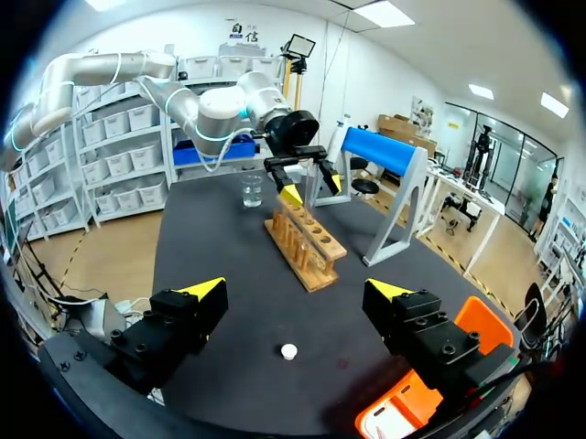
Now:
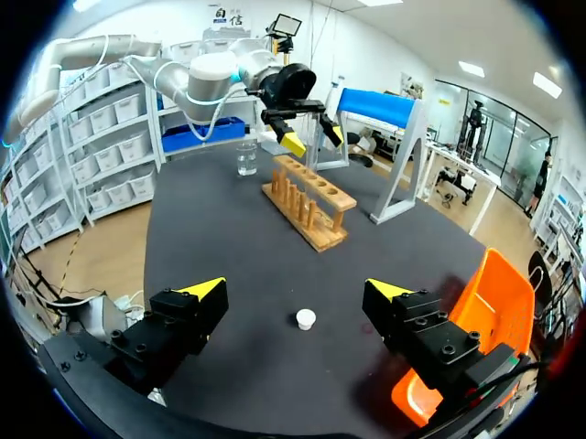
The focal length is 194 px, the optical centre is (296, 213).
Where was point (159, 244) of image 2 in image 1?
[166, 269]
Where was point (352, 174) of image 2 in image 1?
[352, 211]
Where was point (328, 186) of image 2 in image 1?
[322, 233]
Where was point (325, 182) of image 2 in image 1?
[321, 228]
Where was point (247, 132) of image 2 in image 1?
[257, 151]
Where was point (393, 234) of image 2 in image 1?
[382, 277]
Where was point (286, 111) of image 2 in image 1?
[288, 158]
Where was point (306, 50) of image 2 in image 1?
[319, 71]
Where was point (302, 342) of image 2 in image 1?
[285, 369]
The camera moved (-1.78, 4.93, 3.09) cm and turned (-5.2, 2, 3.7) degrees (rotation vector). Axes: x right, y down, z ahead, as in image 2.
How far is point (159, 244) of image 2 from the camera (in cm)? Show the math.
Same point in image 1: (166, 269)
Lens distortion: too large to triangulate
Estimated depth ≈ 30.9 cm
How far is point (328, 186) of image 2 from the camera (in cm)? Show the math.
Same point in image 1: (322, 233)
Lens distortion: small
Without the rotation = (322, 233) rotated by (5.2, -2, -3.7) degrees = (316, 214)
Disparity in y = 214 - 186 = 28 px
Pixels from centre = 214 - 213 = 1 px
Depth = (focal length × move down - pixels from centre × move ahead) / disparity = (194 × 4.93 - 1 × 3.09) / 28 = (956.42 - 3.09) / 28 = 953.33 / 28 = 34.0 cm
